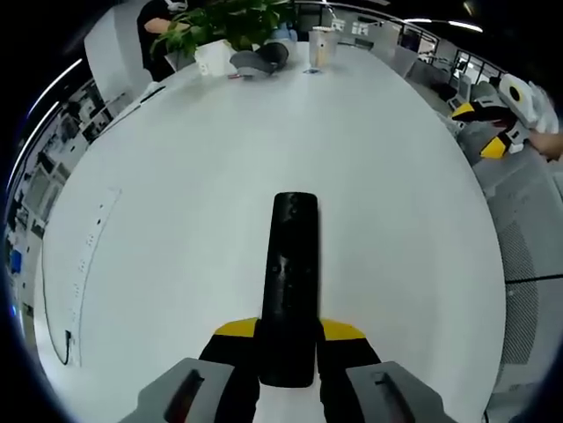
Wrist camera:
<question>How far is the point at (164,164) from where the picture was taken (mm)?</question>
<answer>208 millimeters.</answer>
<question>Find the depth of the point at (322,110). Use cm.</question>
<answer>It's roughly 25.3 centimeters from the lens.</answer>
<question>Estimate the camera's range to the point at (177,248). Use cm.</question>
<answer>Depth: 15.4 centimeters.</answer>
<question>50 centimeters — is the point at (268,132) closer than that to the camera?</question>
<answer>yep</answer>
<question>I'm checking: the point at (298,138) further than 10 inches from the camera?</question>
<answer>nope</answer>
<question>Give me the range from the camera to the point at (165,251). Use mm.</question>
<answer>Somewhere near 152 millimeters.</answer>
